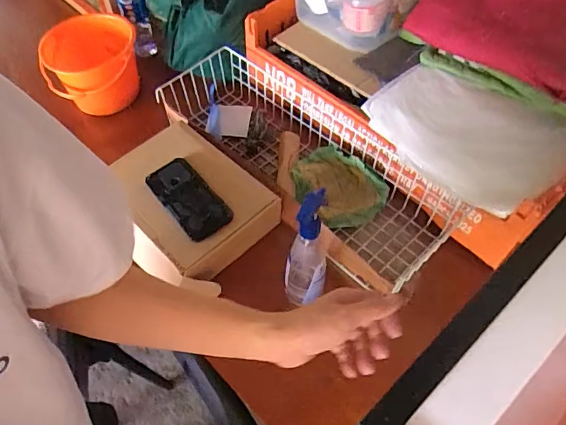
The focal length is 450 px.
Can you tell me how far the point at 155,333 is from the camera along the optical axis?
0.435 m

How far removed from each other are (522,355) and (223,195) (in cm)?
45.0

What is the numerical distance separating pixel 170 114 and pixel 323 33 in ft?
1.084

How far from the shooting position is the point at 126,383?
1.320 metres

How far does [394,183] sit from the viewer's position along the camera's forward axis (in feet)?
2.606

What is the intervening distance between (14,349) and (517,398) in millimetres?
401

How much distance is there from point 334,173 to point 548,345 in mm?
481

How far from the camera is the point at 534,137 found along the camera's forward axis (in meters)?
0.703

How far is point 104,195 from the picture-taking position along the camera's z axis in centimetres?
35.4

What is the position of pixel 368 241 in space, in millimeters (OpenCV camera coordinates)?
(139, 49, 771)

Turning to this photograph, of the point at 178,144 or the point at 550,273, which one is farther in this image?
the point at 178,144

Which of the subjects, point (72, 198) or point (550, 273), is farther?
point (550, 273)

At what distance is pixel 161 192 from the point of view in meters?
0.738

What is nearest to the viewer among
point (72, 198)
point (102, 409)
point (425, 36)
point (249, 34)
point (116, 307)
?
point (72, 198)

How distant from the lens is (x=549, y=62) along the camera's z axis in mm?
744

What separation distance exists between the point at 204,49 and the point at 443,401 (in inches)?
29.67

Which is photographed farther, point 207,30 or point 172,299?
point 207,30

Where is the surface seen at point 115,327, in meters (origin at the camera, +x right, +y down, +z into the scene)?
(-0.168, 0.115, 0.430)

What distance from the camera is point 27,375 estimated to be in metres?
0.317

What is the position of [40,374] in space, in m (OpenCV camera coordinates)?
(-0.193, 0.128, 0.335)

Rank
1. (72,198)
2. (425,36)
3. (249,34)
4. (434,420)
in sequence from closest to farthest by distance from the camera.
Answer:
1. (72,198)
2. (434,420)
3. (425,36)
4. (249,34)

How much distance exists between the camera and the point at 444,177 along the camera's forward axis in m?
0.721

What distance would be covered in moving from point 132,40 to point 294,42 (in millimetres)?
324
